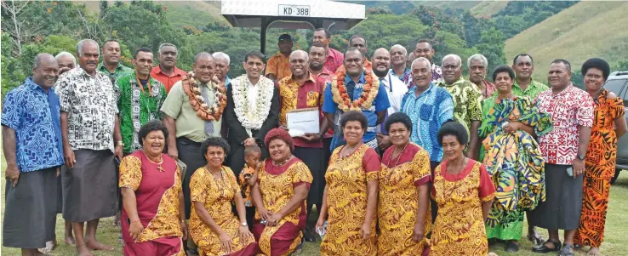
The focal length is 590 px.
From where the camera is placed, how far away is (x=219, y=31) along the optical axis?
46.8m

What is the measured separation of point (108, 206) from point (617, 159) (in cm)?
880

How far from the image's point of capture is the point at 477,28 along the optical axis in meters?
53.6

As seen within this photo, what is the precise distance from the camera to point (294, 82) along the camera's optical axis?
6.40 m

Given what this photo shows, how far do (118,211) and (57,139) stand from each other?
6.63ft

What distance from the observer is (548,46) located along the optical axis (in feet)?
173

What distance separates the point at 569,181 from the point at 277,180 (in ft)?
9.54

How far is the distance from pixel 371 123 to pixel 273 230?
144 centimetres

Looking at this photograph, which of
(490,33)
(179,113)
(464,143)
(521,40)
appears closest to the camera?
(464,143)

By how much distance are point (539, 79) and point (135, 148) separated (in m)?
41.9

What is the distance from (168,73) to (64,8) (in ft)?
97.6

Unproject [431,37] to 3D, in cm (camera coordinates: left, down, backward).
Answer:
(-904, -697, -4550)

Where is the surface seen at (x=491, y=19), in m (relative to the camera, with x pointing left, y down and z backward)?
(-19.31, -11.86, -64.12)

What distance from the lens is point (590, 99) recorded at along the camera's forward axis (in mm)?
5699

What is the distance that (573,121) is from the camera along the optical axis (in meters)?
5.77

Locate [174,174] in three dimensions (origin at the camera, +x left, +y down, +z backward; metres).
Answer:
(1.30, 0.44, -5.52)

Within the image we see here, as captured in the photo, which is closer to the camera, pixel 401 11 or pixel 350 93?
pixel 350 93

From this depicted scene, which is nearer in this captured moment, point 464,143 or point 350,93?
point 464,143

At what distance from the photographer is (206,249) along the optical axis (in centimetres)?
558

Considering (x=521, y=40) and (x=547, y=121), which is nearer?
(x=547, y=121)

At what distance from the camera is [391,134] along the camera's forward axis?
5273mm

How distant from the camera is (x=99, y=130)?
18.7ft

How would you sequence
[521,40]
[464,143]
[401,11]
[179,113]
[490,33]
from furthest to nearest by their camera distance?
[401,11] > [521,40] > [490,33] > [179,113] > [464,143]
